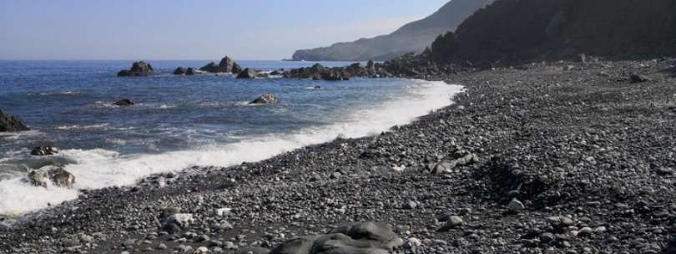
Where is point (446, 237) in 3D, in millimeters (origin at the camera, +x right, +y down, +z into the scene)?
(1275, 1305, 6305)

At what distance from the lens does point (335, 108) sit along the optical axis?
25609mm

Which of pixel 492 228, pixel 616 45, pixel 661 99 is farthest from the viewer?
pixel 616 45

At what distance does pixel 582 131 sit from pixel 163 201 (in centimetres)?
889

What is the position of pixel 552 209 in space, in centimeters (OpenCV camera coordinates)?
(268, 103, 670)

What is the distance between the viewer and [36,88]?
43.1 m

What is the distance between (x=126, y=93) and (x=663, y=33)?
149ft

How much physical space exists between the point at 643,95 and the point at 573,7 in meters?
50.6

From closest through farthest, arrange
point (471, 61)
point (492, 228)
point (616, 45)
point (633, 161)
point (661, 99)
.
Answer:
point (492, 228) → point (633, 161) → point (661, 99) → point (616, 45) → point (471, 61)

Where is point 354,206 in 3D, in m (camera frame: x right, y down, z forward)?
(0.24, 1.20, 8.02)

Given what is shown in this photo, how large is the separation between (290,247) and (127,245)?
273 cm

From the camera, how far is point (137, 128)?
18.9 meters

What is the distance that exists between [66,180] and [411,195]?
22.7ft

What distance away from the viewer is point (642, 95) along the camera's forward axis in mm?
17672

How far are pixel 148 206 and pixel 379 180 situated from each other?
13.1 feet

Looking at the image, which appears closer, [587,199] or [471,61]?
[587,199]

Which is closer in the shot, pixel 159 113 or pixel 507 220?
pixel 507 220

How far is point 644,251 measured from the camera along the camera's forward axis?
4.92 meters

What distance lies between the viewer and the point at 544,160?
8.88 metres

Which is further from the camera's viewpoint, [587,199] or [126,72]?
[126,72]

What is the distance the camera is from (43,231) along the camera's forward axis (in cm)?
812

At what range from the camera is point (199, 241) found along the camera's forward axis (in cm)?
712

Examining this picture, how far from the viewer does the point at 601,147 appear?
31.5 feet
